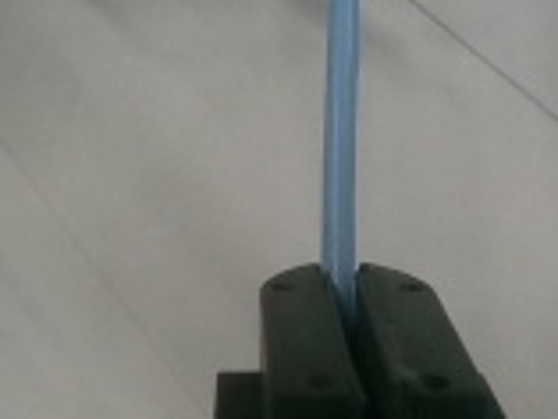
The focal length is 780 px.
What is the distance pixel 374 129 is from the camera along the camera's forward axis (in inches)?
6.36

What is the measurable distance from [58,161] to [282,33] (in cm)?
6.6

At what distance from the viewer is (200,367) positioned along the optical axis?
0.548ft

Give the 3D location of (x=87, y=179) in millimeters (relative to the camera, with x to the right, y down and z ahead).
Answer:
(-47, -7, 192)

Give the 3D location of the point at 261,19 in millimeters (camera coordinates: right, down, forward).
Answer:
(-4, -42, 179)

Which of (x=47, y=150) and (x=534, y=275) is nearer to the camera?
(x=534, y=275)

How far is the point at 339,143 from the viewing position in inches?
4.70

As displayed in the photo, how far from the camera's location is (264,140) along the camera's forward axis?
0.565ft

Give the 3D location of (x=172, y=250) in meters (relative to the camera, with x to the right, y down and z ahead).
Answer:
(-0.024, 0.010, 0.177)

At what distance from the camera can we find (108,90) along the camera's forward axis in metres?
0.194

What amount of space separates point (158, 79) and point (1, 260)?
0.062 meters

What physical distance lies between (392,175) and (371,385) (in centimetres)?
7.7

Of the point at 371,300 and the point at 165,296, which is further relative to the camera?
the point at 165,296

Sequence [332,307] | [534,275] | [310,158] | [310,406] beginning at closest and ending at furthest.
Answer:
[310,406] → [332,307] → [534,275] → [310,158]

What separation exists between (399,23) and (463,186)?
0.124 feet

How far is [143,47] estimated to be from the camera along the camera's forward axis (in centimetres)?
19.2

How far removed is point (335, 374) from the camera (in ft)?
0.257

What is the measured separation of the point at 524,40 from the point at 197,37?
0.244 feet

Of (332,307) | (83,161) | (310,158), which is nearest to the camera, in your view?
(332,307)

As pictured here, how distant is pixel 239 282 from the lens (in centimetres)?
16.8

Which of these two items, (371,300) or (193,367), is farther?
(193,367)

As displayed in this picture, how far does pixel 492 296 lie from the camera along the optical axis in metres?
0.144

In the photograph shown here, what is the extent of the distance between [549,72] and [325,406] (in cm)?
9.8
